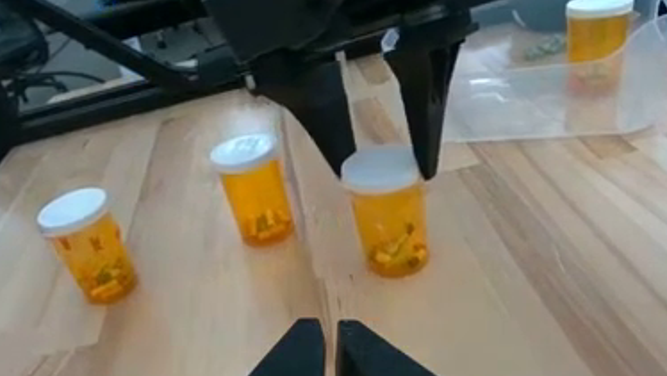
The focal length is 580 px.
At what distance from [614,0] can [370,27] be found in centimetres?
24.7

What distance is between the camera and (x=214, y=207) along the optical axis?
0.460 metres

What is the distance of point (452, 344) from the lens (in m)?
0.290

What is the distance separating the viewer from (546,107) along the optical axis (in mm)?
440

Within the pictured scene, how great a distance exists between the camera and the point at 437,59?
0.986 ft

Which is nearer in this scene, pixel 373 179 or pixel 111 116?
pixel 373 179

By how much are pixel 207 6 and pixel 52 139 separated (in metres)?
0.516

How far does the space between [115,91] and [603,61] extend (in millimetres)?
546

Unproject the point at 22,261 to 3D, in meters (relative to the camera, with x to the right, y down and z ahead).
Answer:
(-0.251, 0.058, 0.442)

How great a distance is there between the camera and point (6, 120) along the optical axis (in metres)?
0.676

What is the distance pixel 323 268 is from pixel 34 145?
48.5 centimetres

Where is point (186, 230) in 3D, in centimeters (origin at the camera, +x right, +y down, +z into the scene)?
(-11.3, 3.3, 43.5)

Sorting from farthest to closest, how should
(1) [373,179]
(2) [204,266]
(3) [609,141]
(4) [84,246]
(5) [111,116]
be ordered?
(5) [111,116] > (3) [609,141] > (2) [204,266] > (4) [84,246] > (1) [373,179]

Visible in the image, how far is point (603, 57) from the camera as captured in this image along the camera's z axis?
41.6 cm

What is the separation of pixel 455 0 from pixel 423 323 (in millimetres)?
158

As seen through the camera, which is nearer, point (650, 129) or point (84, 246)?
point (84, 246)

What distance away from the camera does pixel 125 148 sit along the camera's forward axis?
607mm

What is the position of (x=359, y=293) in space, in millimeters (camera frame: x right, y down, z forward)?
(14, 62, 336)

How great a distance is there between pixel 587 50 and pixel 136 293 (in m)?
0.370

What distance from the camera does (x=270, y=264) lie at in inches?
14.84

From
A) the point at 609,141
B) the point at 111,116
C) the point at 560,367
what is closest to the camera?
the point at 560,367

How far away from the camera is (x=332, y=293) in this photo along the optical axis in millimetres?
340

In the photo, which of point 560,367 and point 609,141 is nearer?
point 560,367
